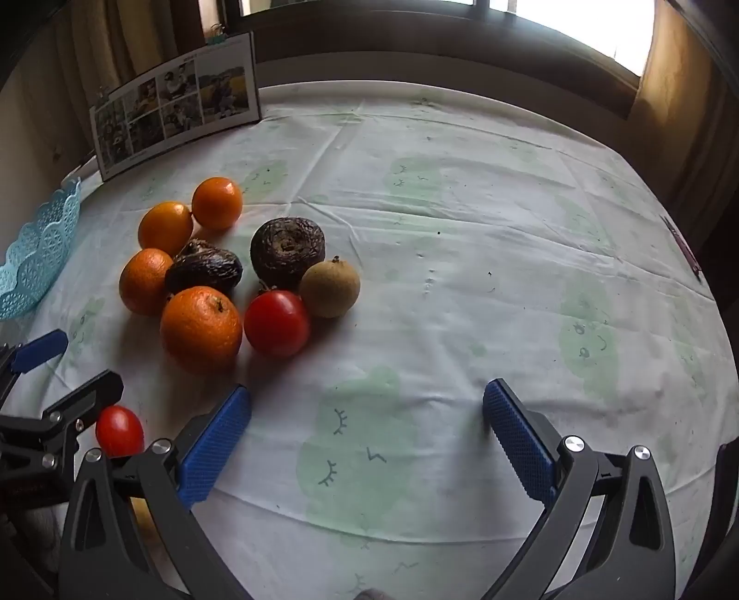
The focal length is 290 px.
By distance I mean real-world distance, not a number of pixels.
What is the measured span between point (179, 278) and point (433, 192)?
0.171m

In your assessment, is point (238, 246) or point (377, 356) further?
point (238, 246)

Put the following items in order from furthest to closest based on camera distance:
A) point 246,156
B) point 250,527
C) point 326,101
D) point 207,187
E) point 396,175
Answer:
point 326,101 > point 246,156 > point 396,175 > point 207,187 > point 250,527

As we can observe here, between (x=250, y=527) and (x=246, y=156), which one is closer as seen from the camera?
(x=250, y=527)

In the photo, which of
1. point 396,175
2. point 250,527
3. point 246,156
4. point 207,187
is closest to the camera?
point 250,527

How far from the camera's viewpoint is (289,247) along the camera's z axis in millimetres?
133

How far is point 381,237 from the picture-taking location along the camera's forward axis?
0.531 feet

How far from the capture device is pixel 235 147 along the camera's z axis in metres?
0.255

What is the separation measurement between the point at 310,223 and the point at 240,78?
1.012 ft

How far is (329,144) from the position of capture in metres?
0.237

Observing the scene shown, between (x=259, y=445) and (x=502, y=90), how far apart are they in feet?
2.482

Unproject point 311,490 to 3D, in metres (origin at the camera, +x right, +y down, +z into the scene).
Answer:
(-0.021, 0.071, 0.090)

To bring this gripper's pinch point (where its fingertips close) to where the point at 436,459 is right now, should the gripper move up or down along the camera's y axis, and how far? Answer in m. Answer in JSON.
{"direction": "down", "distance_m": 0.023}

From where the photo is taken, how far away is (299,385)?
0.114 metres

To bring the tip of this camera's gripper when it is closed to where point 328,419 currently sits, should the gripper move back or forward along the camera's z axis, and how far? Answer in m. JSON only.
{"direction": "back", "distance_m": 0.023}

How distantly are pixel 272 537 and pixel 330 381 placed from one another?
2.85 inches

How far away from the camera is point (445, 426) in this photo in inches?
4.03

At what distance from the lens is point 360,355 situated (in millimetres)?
121

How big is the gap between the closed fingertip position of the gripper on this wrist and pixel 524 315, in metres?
0.085

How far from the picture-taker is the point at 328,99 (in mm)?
323

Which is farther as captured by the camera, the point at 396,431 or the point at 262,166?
the point at 262,166

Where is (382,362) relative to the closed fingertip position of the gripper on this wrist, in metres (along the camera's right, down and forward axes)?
(0.005, -0.012, -0.010)

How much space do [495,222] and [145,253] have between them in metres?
0.217

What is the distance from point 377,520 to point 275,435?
0.053 metres

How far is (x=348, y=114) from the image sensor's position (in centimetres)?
28.4

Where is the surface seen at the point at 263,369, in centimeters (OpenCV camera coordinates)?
(-4.6, 2.9, 11.8)

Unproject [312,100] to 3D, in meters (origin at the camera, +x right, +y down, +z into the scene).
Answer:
(-0.079, -0.292, 0.325)
